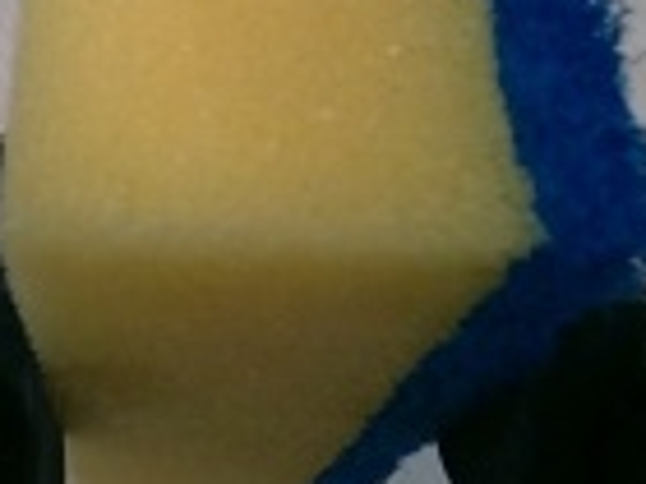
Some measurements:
Query: How far off is the surface at (209,481) from whoever took this picture?
Result: 9.8 centimeters
Query: How far does the surface at (149,398) lie from the point of view of this shot?
Result: 7.6 centimeters
Query: Guess how far the surface at (265,315) is from the lens.
Result: 6.2 centimeters
Query: What's the front-to-back distance from the surface at (168,172) to the surface at (269,444), relative to the camera?
Result: 3.4 centimeters
Query: Estimate the distance from the camera to the surface at (385,348).
Result: 6.8 centimeters
Query: how about the surface at (403,43), is it farther than 3.2 centimeters from the camera
(yes/no)
Result: yes
